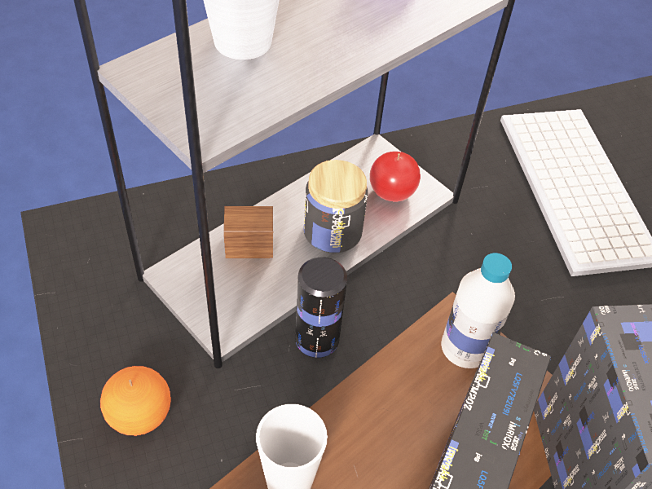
The distance of the cup at (x=291, y=446) from the spot at pixel (x=476, y=461) is about 22.3 cm.
The camera is separated from the can at (x=319, y=306) by 82.0 cm.
The photo places the spot at pixel (x=589, y=195) at a depth of 108.0 cm.
The bottle at (x=478, y=311) sits deeper in the scene than the spot at pixel (x=476, y=461), by 17.7 cm.
For the keyboard at (x=579, y=193) versus the spot at pixel (x=107, y=314), closer to the camera is the spot at pixel (x=107, y=314).
Measured point to point, the can at (x=319, y=306) and the keyboard at (x=579, y=193) are 46.5 cm apart.
The z-distance from the camera to the cup at (x=291, y=446) is 79.7 cm.
